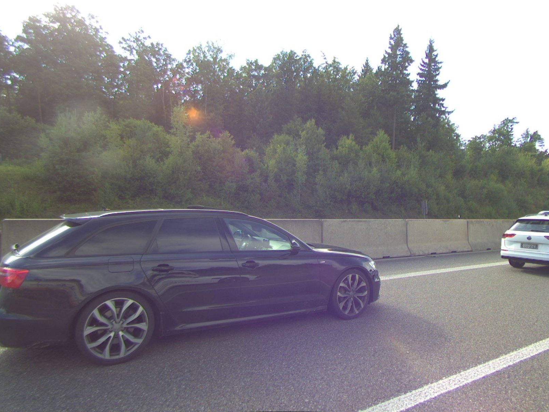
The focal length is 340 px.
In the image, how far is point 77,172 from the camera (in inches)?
1043

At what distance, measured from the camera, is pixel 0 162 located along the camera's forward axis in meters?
26.9

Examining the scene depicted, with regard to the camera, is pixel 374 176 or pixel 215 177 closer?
pixel 215 177

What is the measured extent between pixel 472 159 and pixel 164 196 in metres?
64.0

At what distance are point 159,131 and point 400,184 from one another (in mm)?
29104

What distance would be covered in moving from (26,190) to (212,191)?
13961 mm

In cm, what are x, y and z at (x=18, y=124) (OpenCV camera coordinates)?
(-2355, -721, 3205)

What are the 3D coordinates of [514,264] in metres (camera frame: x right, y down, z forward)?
(6.14, 1.43, 8.40)

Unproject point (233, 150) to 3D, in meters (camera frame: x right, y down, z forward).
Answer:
(-4.05, -5.29, 33.74)

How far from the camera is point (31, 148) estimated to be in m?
32.4

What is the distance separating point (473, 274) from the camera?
7.67 metres

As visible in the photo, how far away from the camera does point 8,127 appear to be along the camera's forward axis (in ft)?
104

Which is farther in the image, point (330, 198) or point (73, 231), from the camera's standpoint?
point (330, 198)

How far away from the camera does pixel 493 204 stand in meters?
54.1

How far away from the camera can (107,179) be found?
26.8 m

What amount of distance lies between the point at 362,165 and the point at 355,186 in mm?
6187

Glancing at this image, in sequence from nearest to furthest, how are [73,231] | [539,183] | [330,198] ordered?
[73,231], [330,198], [539,183]

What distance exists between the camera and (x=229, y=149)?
3473 centimetres

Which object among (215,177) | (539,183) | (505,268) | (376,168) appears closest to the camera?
(505,268)

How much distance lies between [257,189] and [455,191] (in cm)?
3697

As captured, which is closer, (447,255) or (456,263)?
(456,263)

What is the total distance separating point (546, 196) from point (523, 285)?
73949 mm

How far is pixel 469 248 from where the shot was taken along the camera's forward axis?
41.2ft
